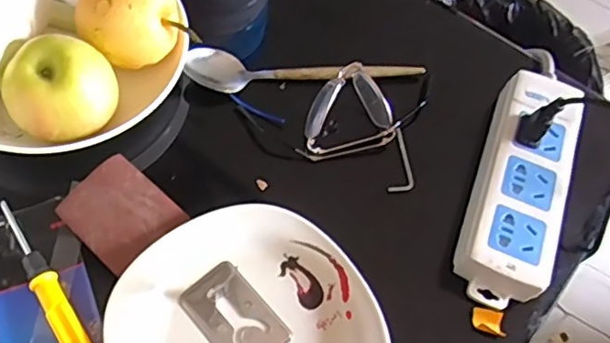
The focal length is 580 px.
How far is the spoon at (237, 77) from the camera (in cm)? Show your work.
Edge pixels: (187, 52), (423, 74)
Physical size across the view: about 19.2 cm
Size in the image = sqrt((423 - 187)^2 + (74 - 52)^2) = 237 px
Distance from the camera = focal length * physical size / size in the image = 580 * 19.2 / 237 = 47.0 cm
